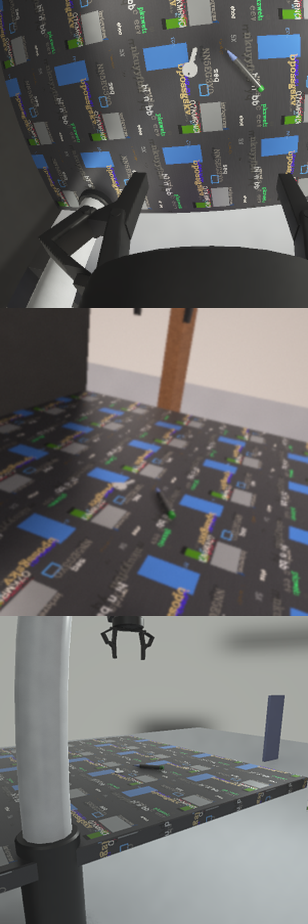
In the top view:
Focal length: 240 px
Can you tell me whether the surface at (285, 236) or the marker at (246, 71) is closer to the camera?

the marker at (246, 71)

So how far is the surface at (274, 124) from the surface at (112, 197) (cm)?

approximately 40.0 centimetres

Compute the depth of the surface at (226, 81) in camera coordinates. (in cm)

approximately 37.7 centimetres

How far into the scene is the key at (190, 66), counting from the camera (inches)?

approximately 14.7 inches

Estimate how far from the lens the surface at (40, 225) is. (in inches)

approximately 22.8 inches

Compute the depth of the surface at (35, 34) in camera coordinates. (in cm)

approximately 40.9 centimetres

